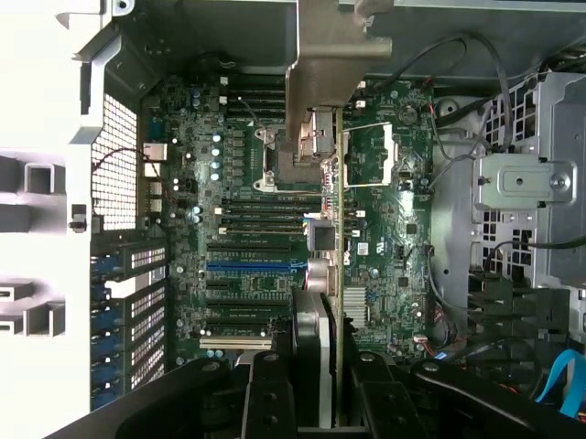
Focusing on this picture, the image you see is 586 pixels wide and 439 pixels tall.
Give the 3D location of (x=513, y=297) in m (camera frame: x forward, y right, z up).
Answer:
(0.323, 0.200, -0.067)

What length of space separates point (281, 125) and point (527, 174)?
0.240 m

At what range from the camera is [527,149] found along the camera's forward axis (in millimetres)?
331

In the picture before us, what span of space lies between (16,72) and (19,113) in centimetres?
4.6

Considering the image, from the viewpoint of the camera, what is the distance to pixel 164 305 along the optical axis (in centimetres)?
38.1

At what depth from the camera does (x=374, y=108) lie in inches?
15.43

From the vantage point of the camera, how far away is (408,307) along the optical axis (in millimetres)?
396

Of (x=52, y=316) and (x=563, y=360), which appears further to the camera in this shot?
(x=52, y=316)

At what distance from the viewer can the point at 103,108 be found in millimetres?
256

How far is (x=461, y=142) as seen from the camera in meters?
0.408

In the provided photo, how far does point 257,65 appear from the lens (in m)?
0.375

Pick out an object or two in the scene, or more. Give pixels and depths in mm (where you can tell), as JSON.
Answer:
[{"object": "motherboard", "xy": [247, 183], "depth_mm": 390}, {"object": "processor socket", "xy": [293, 151]}, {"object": "gpu", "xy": [336, 228]}]

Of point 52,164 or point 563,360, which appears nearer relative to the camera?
point 563,360

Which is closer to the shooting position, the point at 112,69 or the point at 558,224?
the point at 112,69

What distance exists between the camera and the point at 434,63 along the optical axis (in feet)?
1.164

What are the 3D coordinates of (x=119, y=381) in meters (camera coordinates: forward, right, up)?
(0.282, -0.136, -0.125)

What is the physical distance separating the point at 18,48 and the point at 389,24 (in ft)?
1.331

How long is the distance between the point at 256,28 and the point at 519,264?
0.322m
